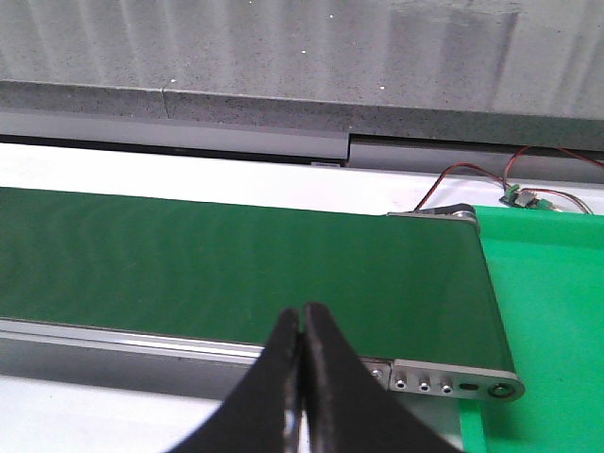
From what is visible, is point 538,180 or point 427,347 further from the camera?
point 538,180

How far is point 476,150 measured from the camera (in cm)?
57.6

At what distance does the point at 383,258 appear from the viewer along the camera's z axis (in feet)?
1.229

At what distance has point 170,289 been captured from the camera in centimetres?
34.8

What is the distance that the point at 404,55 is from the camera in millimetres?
665

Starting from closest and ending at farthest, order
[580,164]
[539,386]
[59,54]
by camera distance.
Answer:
1. [539,386]
2. [580,164]
3. [59,54]

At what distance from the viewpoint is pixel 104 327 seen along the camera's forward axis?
1.053 ft

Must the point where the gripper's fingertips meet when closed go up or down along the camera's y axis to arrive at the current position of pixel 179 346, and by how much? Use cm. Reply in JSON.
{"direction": "down", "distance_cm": 5.7}

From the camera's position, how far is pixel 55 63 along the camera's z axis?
2.089 feet

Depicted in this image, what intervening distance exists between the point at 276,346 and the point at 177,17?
2.711ft

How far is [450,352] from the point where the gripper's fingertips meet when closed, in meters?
0.218

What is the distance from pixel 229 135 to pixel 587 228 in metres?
0.417

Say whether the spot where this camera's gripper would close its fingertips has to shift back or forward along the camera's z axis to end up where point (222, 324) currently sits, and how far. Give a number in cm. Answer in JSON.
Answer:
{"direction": "forward", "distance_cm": 20.6}

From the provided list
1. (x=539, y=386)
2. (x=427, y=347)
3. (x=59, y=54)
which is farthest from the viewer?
(x=59, y=54)

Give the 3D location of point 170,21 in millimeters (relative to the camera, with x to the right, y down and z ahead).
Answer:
(-215, -325, 784)

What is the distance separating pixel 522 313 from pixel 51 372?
39.5 cm

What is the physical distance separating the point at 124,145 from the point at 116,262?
0.305 meters

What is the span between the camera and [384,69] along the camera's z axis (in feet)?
2.049

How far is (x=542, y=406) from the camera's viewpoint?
13.52 inches

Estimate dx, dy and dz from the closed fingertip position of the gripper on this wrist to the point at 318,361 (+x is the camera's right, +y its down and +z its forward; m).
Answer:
(0.001, -0.005, -0.031)

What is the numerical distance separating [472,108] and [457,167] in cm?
8.1

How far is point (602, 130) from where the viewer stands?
0.517 meters

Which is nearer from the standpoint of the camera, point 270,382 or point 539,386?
point 270,382

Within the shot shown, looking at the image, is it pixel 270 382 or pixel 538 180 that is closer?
pixel 270 382

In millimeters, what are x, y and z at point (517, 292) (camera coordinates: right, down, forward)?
(202, 71, 433)

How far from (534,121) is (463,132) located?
74 mm

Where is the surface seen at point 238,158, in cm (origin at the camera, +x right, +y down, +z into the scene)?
(-8.2, -7.7, 62.3)
